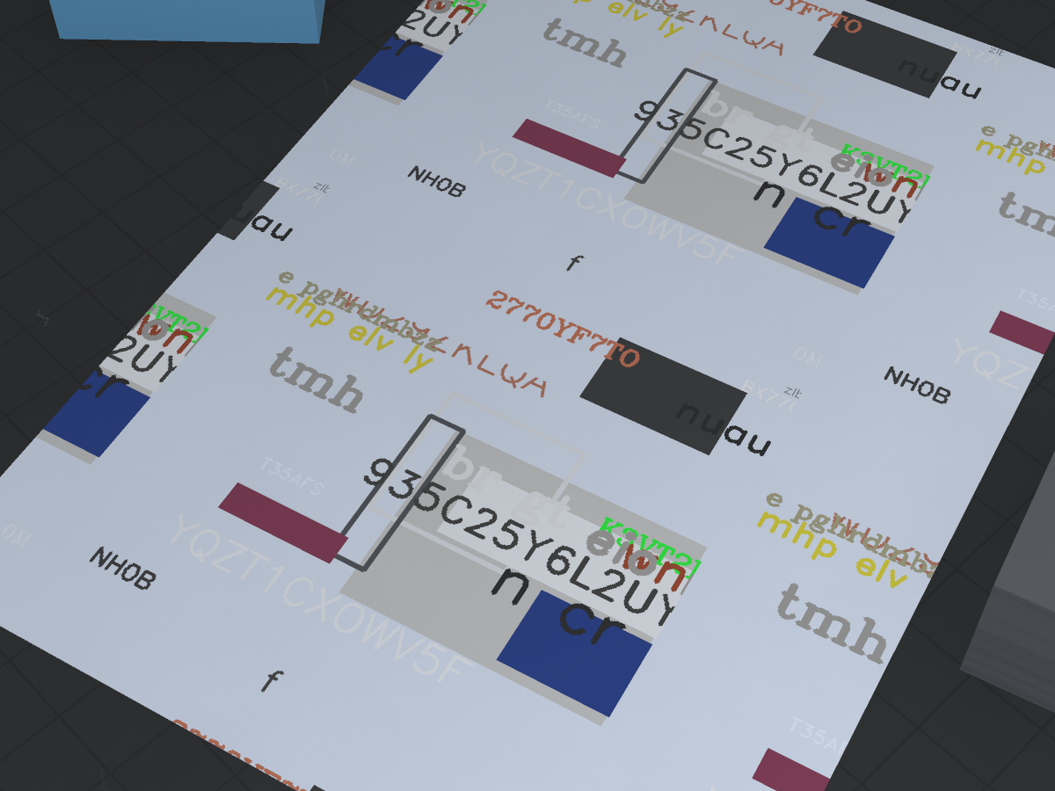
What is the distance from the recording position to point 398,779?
0.396 meters

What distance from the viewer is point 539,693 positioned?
409 millimetres

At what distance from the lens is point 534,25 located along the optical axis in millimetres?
539

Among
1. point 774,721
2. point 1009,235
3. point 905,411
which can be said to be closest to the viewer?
point 774,721

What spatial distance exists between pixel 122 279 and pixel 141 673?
11.9cm

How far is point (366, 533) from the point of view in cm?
43.4

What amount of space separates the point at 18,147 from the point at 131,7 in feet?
0.177

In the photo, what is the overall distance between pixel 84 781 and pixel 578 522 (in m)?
0.128

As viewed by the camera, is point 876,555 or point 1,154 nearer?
point 876,555

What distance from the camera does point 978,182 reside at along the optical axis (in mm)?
501

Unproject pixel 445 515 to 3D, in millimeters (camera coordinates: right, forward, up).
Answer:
(-20, 437, -29)

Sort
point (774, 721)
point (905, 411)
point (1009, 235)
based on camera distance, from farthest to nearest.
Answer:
point (1009, 235) > point (905, 411) > point (774, 721)

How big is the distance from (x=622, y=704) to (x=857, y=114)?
0.200 meters

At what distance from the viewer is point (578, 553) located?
431mm

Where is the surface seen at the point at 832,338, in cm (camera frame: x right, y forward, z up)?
(7.9, 46.9, 1.5)

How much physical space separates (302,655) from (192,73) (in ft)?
0.645

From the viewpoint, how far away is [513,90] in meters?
0.523

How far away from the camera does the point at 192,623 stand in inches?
16.52

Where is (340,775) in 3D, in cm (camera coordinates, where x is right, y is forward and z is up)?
(-4.1, 39.7, -8.4)

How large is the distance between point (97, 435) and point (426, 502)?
8.5 centimetres

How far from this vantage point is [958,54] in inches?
20.92

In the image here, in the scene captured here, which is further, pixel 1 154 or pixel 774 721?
pixel 1 154

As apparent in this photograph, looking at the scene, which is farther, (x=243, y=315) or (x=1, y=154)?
(x=1, y=154)
